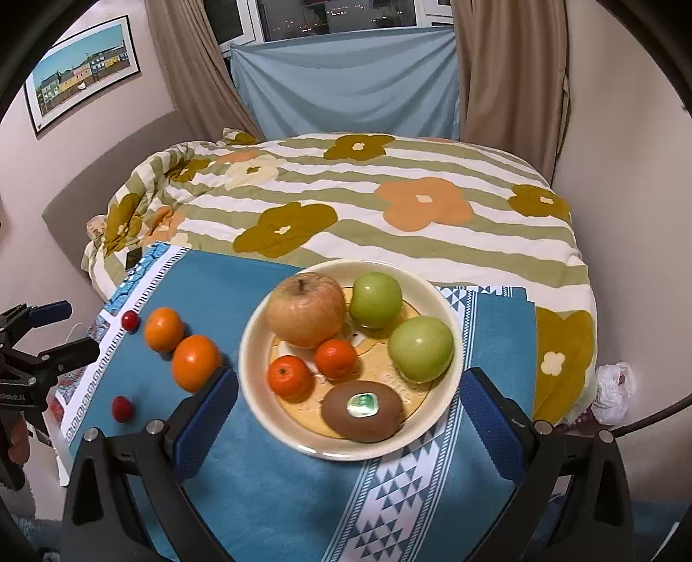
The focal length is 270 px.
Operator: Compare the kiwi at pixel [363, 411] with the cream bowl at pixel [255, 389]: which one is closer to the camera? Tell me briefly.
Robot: The kiwi, by the look of it.
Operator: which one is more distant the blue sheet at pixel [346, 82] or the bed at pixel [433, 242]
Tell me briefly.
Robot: The blue sheet, I'd say.
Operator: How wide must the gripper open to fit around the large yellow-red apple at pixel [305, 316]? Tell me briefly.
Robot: Roughly 72 millimetres.
